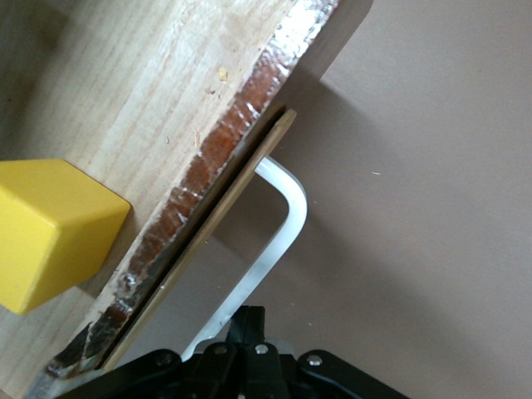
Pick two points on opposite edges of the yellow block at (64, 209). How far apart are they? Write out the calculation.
Physical span ~ 7.0 cm
Endpoints: (64, 161), (64, 290)
Apparent span = 290 - 161 = 129 px
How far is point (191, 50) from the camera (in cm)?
16.0
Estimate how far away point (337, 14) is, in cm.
9.5
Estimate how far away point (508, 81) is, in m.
0.239
